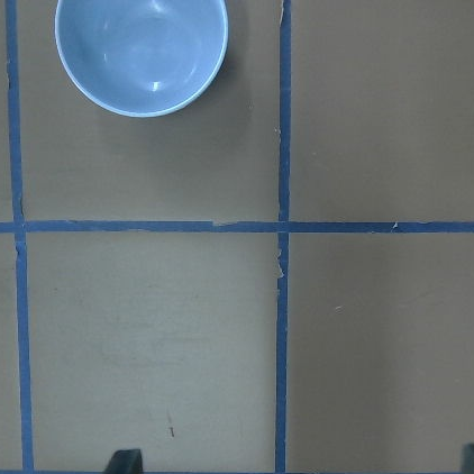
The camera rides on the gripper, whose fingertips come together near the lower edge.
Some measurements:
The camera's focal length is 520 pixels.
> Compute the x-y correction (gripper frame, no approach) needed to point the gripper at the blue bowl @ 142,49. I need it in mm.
116 mm to the left and 216 mm up
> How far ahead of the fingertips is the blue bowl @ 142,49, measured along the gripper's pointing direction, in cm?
approximately 32.0 cm
